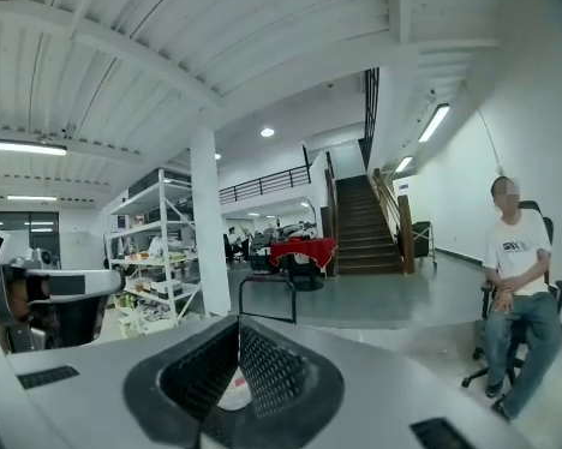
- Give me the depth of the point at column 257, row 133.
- ~7.29 meters
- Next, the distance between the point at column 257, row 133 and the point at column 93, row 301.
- ~8.22 meters
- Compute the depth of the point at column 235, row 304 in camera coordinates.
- ~2.27 meters
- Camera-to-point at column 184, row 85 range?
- ~1.33 meters
